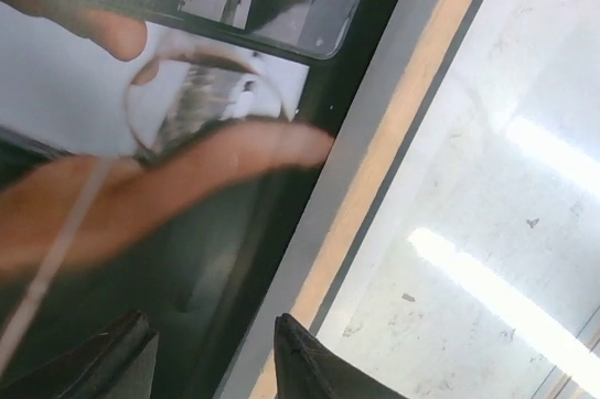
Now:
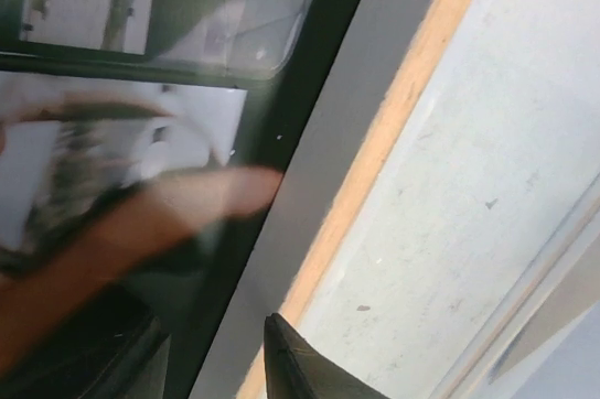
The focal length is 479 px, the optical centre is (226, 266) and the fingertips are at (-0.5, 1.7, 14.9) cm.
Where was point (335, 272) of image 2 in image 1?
[377, 244]
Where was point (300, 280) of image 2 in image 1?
[334, 234]
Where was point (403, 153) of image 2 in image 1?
[434, 144]
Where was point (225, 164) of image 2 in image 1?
[291, 120]
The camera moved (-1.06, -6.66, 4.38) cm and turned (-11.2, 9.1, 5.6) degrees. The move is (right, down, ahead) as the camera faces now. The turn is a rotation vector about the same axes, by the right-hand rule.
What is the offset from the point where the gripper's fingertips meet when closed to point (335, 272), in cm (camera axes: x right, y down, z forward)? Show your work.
Match in image 1: (377, 244)
Lens distortion: small
With the camera's turn undone = (377, 244) rotated by (11.2, -9.1, -5.6) degrees = (293, 140)
Parallax in y = 140 - 272 = -132 px
Pixels from centre = 140 - 266 = -126 px
Depth = (focal length · move down - pixels from centre · move ahead) / parallax = (479 · (-6.66) - (-126) · 4.38) / (-132) = (-3190.14 - (-551.88)) / (-132) = -2638.26 / (-132) = 20.0 cm
Right of the camera = (x - centre x) · depth / focal length = (335 - 226) · 20.0 / 479 = 4.6 cm
Down from the camera = (y - centre y) · depth / focal length = (272 - 266) · 20.0 / 479 = 0.3 cm
From the fingertips = (right, down, depth) - fingertips = (4.6, 0.3, 20.0) - (-0.5, 1.7, 14.9) = (5.1, -1.4, 5.1) cm
Is that point where the fingertips would close? no
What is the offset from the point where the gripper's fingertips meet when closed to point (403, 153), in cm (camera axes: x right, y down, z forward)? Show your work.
Match in image 1: (434, 144)
Lens distortion: small
With the camera's turn undone = (434, 144) rotated by (11.2, -9.1, -5.6) degrees = (343, 30)
Parallax in y = 30 - 153 = -123 px
Pixels from centre = 30 - 266 = -236 px
Depth = (focal length · move down - pixels from centre · move ahead) / parallax = (479 · (-6.66) - (-236) · 4.38) / (-123) = (-3190.14 - (-1033.68)) / (-123) = -2156.46 / (-123) = 17.5 cm
Right of the camera = (x - centre x) · depth / focal length = (403 - 226) · 17.5 / 479 = 6.5 cm
Down from the camera = (y - centre y) · depth / focal length = (153 - 266) · 17.5 / 479 = -4.1 cm
From the fingertips = (right, down, depth) - fingertips = (6.5, -4.1, 17.5) - (-0.5, 1.7, 14.9) = (7.0, -5.8, 2.6) cm
Is that point where the fingertips would close? no
